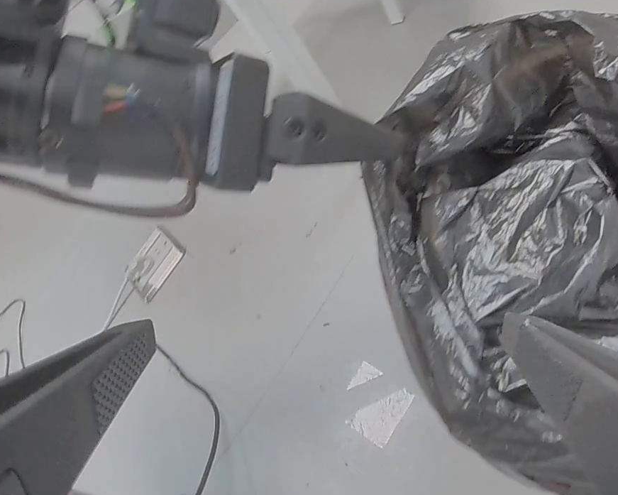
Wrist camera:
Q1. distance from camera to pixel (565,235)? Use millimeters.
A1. 130

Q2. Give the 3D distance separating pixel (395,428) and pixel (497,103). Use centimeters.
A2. 33.5

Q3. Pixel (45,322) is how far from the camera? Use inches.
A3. 30.3

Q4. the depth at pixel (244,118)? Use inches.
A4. 4.8

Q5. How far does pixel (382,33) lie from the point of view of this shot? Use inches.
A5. 25.5

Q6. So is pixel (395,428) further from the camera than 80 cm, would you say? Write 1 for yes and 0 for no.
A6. 0

